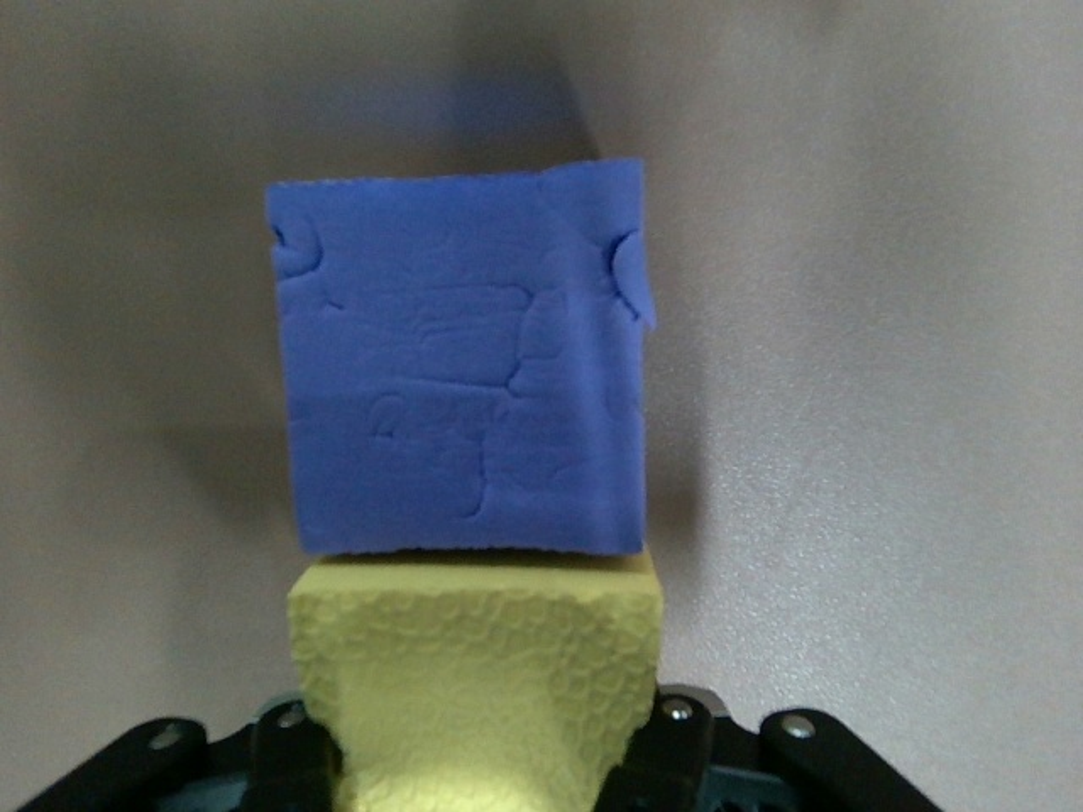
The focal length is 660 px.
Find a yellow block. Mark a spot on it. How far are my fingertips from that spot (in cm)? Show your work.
Where the fingertips would meet: at (502, 647), depth ≈ 16.4 cm
Yellow block: at (478, 653), depth ≈ 10.3 cm
Forward = object depth - fingertip depth = 10.3 - 16.4 = -6.1 cm
Right of the fingertips ≈ 0.0 cm
Down from the fingertips ≈ -2.1 cm
Distance = √(forward² + right² + down²) = √((-6.1)² + 0.0² + (-2.1)²) = 6.5 cm
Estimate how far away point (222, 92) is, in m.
0.160
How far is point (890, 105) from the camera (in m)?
0.146
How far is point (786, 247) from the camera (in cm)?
15.2
